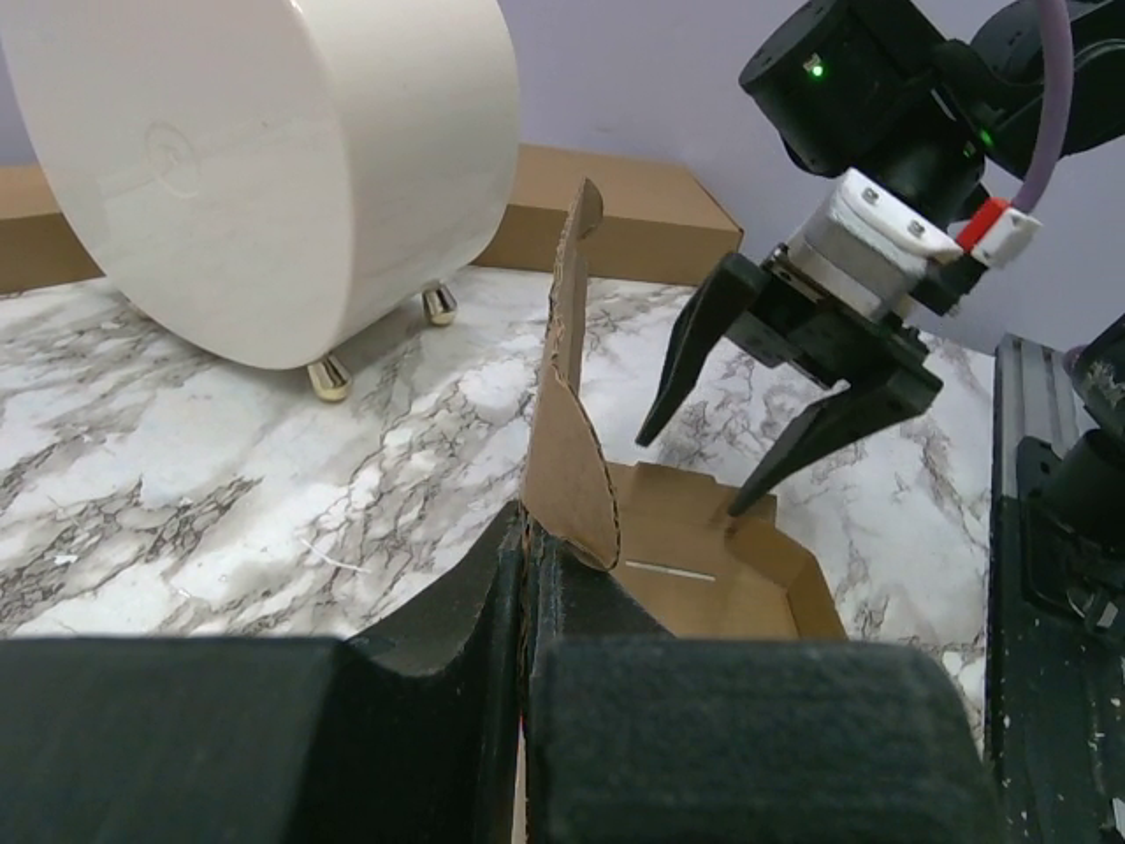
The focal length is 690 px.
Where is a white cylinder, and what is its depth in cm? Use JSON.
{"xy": [271, 167], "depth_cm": 32.5}
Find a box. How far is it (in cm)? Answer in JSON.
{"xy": [665, 232], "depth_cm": 62.7}
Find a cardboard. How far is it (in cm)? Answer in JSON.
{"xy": [712, 575], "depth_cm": 37.2}
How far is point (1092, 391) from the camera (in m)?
0.413
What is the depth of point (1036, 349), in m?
0.695
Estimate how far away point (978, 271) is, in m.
0.234
